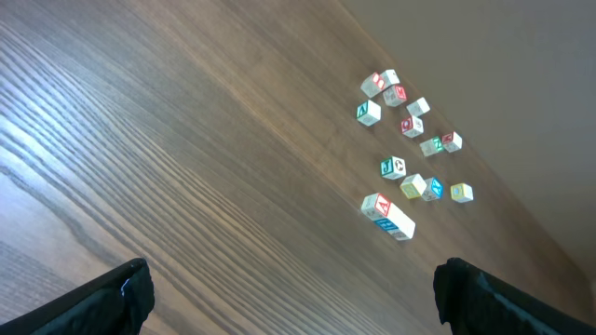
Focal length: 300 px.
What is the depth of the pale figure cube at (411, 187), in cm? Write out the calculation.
Physical size ≈ 4.1 cm
Endpoints: (404, 193), (423, 179)
Apparent size = √((423 − 404)² + (193 − 179)²) = 24 px
Distance from the camera = focal length × physical size / apparent size = 300 × 4.1 / 24 = 51.2 cm
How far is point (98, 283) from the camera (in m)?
0.074
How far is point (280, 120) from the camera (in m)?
0.446
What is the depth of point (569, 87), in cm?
56.6
